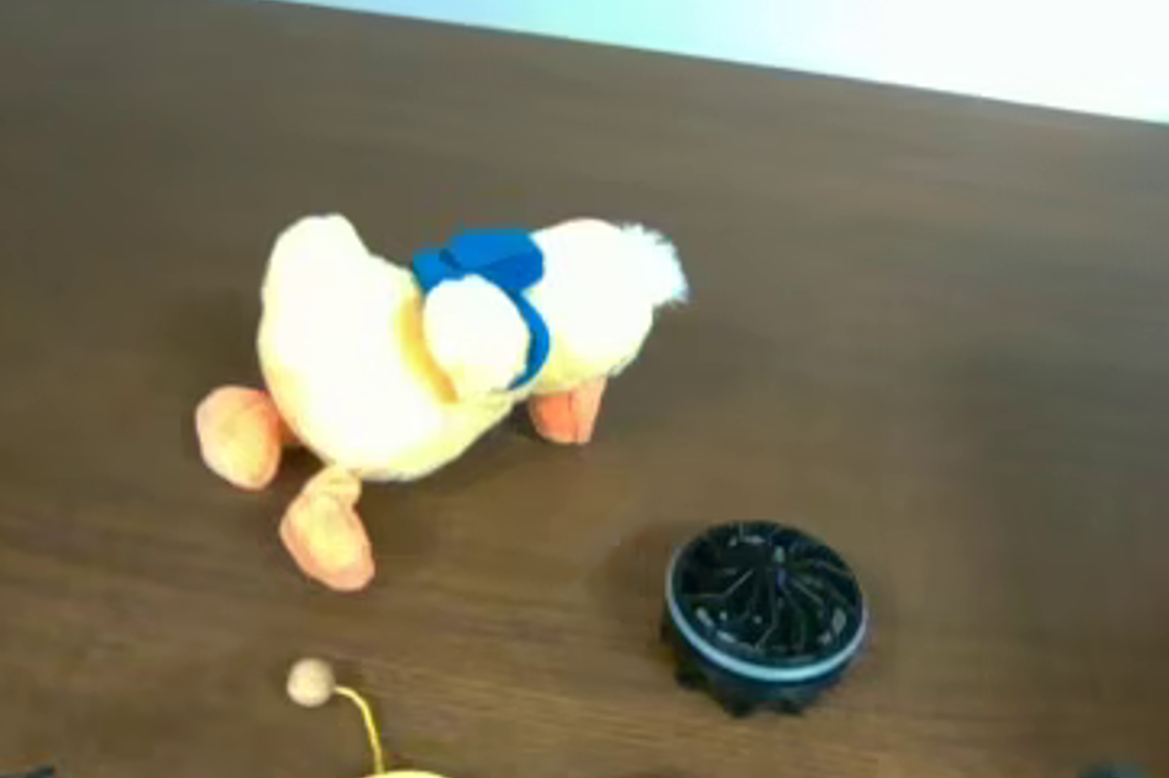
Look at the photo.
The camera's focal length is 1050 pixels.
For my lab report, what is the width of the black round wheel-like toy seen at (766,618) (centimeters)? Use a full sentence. Side to side, the width of the black round wheel-like toy seen at (766,618) is about 5.1 centimeters.
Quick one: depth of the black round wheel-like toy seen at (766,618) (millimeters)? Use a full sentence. The z-distance from the camera to the black round wheel-like toy seen at (766,618) is 267 millimeters.
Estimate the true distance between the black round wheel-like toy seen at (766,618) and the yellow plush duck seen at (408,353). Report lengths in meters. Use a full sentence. A string stretched from the black round wheel-like toy seen at (766,618) to the yellow plush duck seen at (408,353) would measure 0.116 meters.
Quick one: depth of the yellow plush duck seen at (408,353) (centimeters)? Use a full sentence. The distance between the lens and the yellow plush duck seen at (408,353) is 28.0 centimeters.
